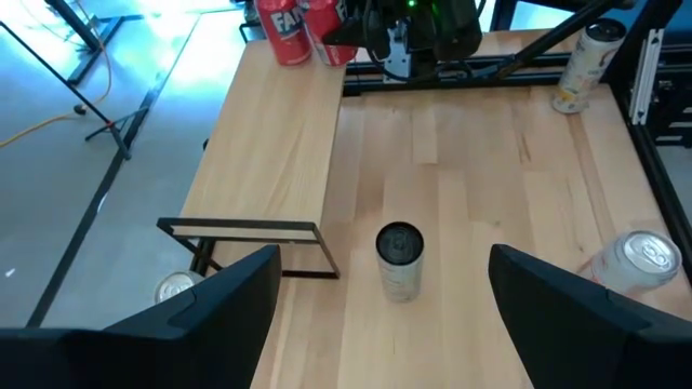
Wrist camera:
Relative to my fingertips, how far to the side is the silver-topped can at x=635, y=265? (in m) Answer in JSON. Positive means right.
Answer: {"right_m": 0.303}
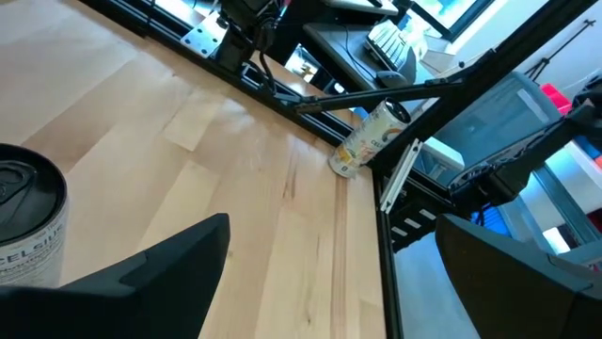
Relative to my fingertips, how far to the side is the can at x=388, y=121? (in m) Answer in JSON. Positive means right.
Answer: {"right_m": 0.118}
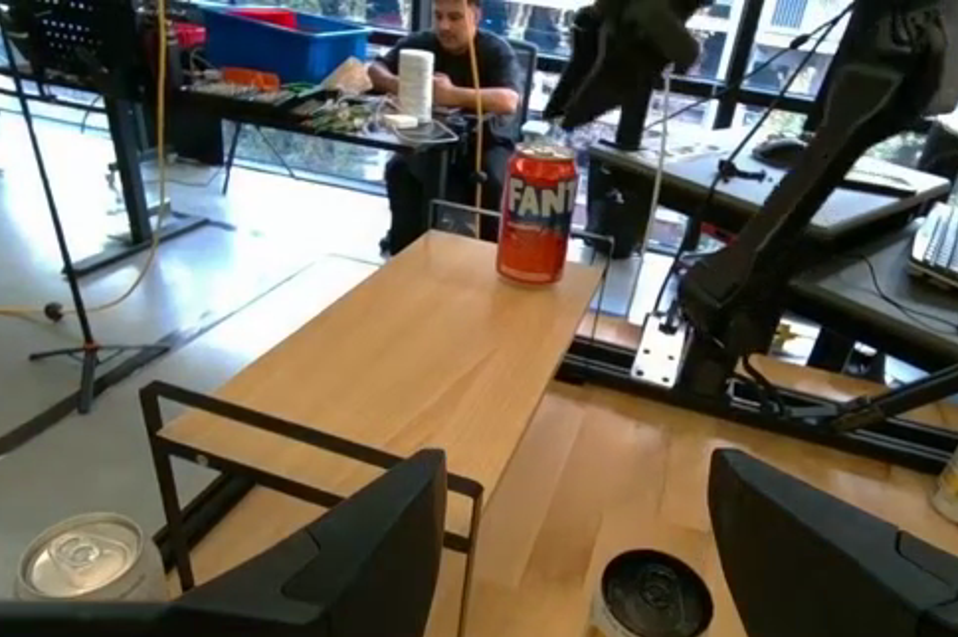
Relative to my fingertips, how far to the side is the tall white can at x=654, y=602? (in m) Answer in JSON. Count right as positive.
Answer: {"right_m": 0.055}
